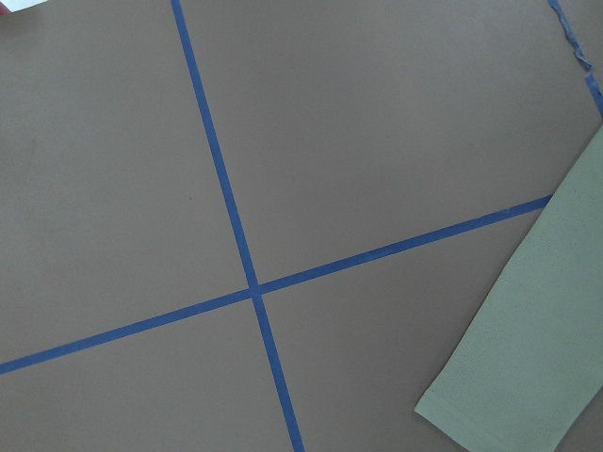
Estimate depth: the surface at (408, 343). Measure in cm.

42.2 cm

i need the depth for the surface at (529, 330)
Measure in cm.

41.8 cm

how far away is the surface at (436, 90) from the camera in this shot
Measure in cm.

46.6 cm

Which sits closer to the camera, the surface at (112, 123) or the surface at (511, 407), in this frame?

the surface at (511, 407)

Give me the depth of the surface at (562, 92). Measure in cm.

45.9 cm

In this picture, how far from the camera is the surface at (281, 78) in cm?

47.8 cm

